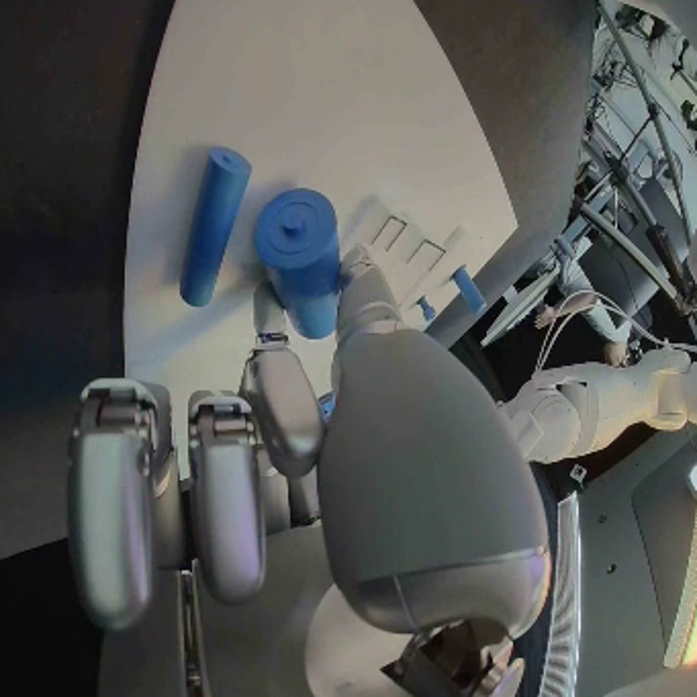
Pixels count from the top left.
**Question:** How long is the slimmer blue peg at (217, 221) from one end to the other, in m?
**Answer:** 0.051 m

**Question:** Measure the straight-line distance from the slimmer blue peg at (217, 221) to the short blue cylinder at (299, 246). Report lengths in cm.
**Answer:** 3.0 cm

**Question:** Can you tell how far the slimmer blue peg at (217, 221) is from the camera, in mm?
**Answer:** 81 mm

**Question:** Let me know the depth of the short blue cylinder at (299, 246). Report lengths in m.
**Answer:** 0.096 m

